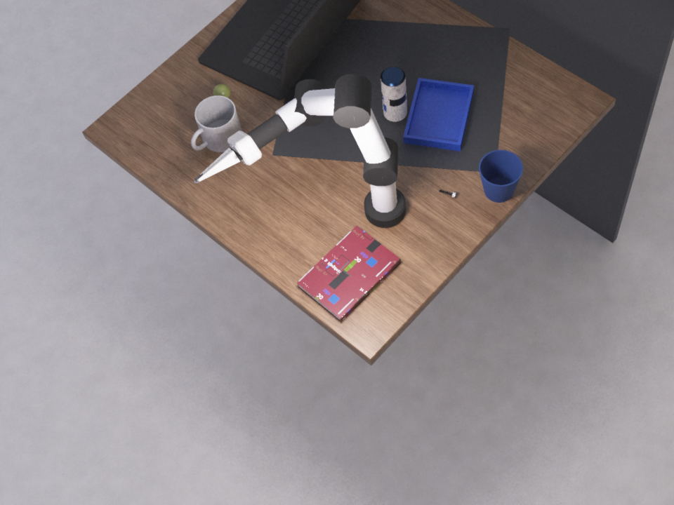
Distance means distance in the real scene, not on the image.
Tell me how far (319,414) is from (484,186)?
1.04m

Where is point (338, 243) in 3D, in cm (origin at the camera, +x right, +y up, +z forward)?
(0.2, 1.8, 217.1)

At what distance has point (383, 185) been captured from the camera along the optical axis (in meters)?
2.07

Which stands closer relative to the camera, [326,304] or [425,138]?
[326,304]

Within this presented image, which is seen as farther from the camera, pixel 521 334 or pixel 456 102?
pixel 521 334

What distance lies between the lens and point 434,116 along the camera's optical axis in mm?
2325

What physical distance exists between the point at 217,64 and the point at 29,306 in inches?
46.13

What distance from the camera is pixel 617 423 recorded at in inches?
112.37

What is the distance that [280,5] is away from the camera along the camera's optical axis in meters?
2.52

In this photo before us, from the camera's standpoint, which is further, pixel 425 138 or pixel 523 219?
pixel 523 219

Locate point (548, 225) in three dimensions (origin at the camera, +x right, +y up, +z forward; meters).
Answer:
(0.642, 0.082, 3.175)

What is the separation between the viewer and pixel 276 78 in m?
2.41

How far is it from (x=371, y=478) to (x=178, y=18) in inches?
71.46

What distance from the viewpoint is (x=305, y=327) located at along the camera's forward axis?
10.106ft

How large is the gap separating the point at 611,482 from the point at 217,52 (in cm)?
151.2

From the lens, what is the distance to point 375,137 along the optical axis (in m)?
1.96

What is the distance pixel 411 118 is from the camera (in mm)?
2304
